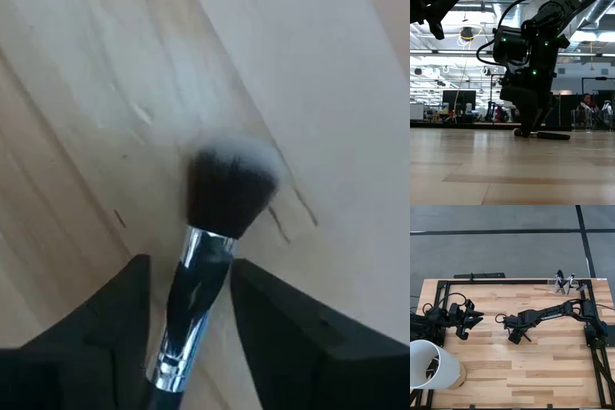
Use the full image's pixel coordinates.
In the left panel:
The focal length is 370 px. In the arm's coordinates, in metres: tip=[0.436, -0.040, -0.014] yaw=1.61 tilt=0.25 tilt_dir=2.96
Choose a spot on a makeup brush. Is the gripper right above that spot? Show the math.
Makeup brush: pixel (214, 232)
Spot straight below the gripper: (191, 269)
Offset right in the image ~ 0.006 m
Offset up in the image ~ 0.013 m
Image right, in the arm's axes = (cos(yaw), sin(yaw)) = (cos(1.61), sin(1.61)) = (-0.039, 0.999)
Image up, in the arm's axes = (-sin(yaw), cos(yaw)) = (-0.999, -0.039)
Move = offset right * image right + offset up * image up = 0.006 * (-0.039, 0.999) + 0.013 * (-0.999, -0.039) = (-0.013, 0.005) m
Goal = tip + move = (0.436, -0.040) + (-0.013, 0.005) = (0.423, -0.035) m
Distance to move = sqrt((-0.013)**2 + 0.005**2) = 0.014 m
Lined up (within 0.02 m)? 0.014 < 0.02, so yes
